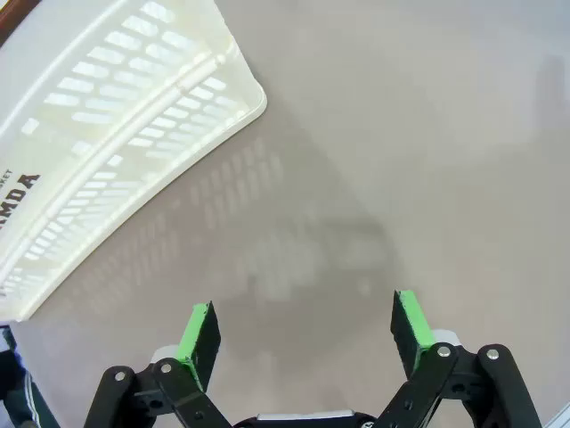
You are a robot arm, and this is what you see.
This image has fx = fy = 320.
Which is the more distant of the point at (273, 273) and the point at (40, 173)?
point at (273, 273)

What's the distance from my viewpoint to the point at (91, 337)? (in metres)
0.270

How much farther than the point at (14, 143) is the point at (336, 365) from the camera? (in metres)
0.114

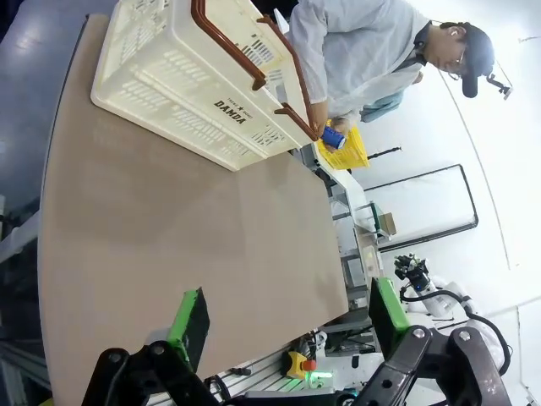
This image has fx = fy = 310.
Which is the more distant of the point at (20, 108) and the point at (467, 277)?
point at (467, 277)

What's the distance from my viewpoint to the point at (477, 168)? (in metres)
3.109

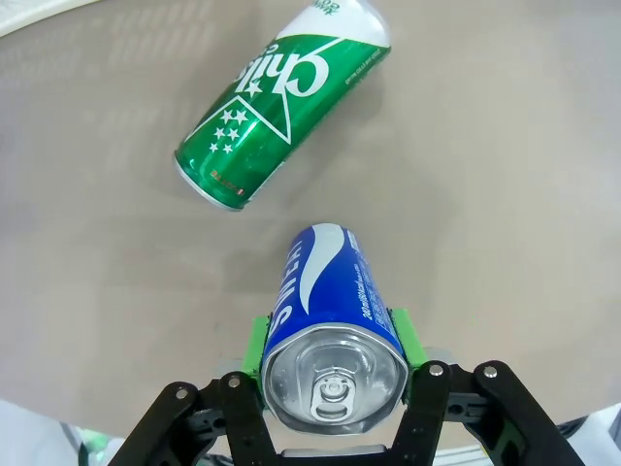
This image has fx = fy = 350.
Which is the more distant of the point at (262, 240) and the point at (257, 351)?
point at (262, 240)

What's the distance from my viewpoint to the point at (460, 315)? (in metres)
0.254

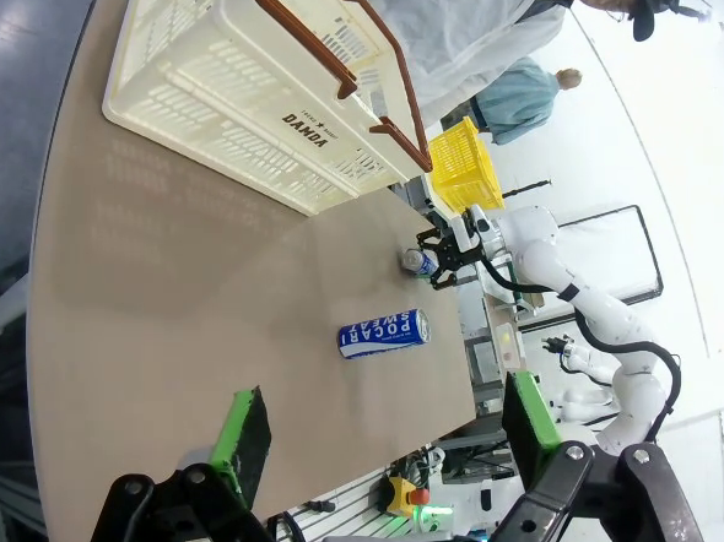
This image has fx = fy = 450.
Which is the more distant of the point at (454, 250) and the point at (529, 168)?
point at (529, 168)

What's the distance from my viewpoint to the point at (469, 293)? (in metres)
3.985

